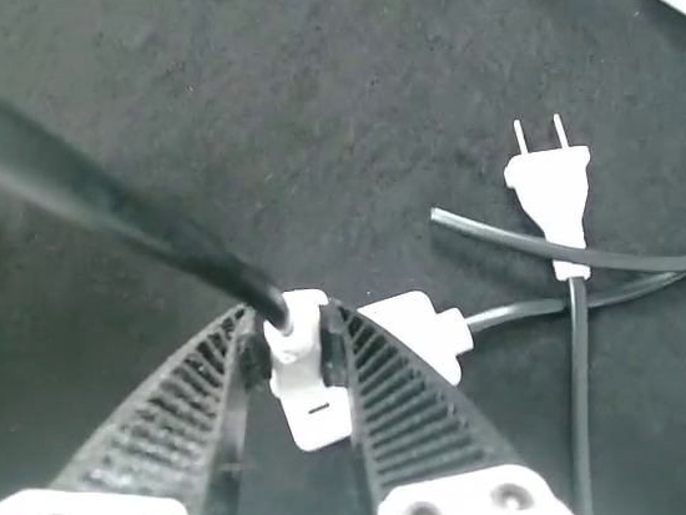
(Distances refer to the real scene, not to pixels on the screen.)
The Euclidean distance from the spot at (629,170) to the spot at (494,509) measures 14.0 cm.
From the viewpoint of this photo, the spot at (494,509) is 7.7 cm away.
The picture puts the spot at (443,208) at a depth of 18.4 cm.
